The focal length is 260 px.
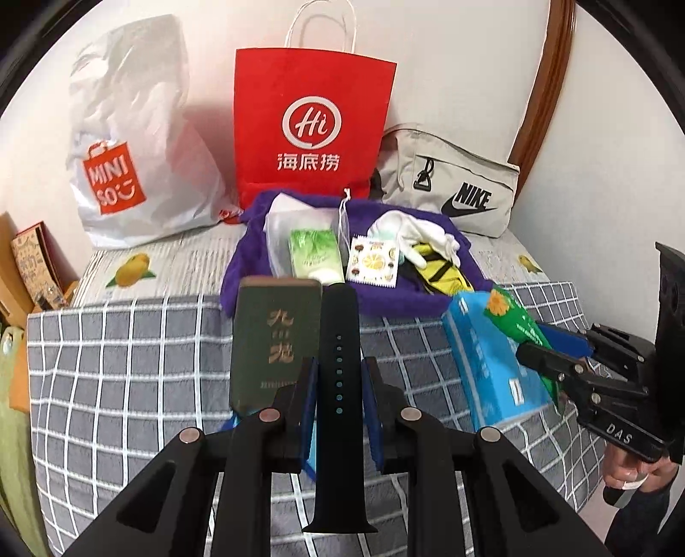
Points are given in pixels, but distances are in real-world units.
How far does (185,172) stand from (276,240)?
0.160 meters

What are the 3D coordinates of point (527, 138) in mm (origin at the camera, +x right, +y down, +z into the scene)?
(526, -444, 487)

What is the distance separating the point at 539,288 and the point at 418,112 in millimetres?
435

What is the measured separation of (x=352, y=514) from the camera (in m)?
0.069

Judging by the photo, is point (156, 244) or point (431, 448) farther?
point (156, 244)

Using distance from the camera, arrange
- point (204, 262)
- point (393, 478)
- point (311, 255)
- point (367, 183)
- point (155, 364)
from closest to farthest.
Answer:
point (393, 478), point (155, 364), point (311, 255), point (204, 262), point (367, 183)

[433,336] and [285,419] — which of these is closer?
[285,419]

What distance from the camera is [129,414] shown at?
17.6 centimetres

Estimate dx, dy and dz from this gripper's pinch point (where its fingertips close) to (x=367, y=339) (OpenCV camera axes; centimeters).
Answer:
(3.2, 1.1, 15.2)

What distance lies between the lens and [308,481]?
18.0cm

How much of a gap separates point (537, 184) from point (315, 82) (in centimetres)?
65.6

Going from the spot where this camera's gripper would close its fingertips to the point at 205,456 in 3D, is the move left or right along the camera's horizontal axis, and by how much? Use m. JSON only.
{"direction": "left", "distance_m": 0.040}

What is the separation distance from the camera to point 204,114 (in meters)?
0.338

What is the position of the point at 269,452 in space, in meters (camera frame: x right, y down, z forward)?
(-0.020, 0.046, 0.067)

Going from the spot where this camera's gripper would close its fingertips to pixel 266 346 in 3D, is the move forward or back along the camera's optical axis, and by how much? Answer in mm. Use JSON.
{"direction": "forward", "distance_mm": 62}

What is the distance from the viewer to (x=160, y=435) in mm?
176

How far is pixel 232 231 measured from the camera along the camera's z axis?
1.209 ft

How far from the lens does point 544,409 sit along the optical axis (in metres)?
0.239

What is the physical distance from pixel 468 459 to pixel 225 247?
36.6 cm

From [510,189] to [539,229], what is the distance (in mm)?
227

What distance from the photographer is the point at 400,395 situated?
0.091 meters

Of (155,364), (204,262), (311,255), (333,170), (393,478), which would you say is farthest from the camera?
(333,170)

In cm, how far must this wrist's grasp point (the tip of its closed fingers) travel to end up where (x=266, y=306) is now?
10.9

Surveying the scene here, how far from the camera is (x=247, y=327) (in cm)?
20.1

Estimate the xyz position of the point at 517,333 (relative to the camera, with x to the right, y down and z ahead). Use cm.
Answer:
(11.7, 2.3, 14.2)

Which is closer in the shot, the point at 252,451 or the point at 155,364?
the point at 252,451

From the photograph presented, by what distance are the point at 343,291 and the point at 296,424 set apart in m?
0.088
